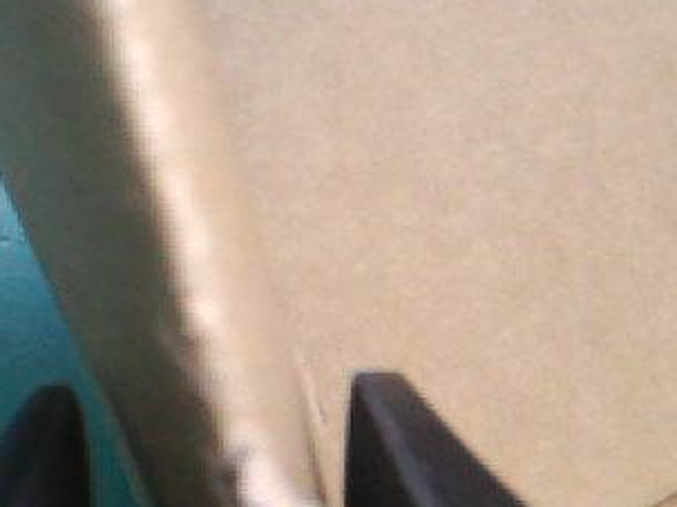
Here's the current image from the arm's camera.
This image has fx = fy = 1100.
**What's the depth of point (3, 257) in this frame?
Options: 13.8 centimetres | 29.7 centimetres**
29.7 centimetres

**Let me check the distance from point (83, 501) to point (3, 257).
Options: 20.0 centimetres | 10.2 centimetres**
20.0 centimetres

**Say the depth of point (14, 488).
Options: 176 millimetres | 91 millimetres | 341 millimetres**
91 millimetres

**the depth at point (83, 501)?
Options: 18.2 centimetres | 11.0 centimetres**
11.0 centimetres

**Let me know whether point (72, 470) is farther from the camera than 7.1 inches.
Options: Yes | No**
No

